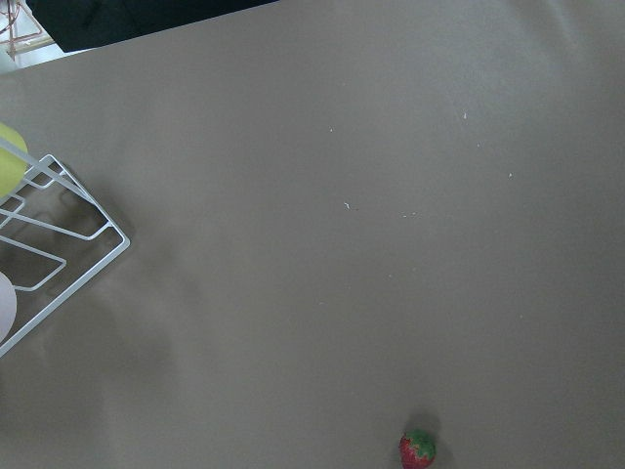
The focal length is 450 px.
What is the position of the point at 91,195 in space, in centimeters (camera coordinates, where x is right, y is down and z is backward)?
(-23.1, -4.3, -47.4)

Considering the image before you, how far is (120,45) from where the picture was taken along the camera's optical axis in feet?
1.707

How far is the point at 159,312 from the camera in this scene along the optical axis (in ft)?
1.465

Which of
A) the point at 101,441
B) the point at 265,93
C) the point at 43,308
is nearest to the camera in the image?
the point at 101,441

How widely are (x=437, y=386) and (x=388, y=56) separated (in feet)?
1.170

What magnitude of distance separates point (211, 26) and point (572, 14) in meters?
0.419

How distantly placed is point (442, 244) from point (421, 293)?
0.055 metres

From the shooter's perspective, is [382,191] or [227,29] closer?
[382,191]

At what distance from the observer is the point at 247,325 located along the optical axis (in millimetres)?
442

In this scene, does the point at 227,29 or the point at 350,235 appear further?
the point at 227,29

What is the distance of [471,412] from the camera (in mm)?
421

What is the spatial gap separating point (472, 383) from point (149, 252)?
34.0 cm

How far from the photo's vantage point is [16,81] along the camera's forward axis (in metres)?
0.510

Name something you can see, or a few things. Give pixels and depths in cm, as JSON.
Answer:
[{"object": "strawberry", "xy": [417, 449], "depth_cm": 38.8}]

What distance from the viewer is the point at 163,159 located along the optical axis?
1.594 feet

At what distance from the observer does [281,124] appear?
494 millimetres

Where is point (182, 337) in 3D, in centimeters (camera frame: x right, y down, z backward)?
(-12.7, 9.7, -44.0)

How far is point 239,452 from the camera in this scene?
415mm
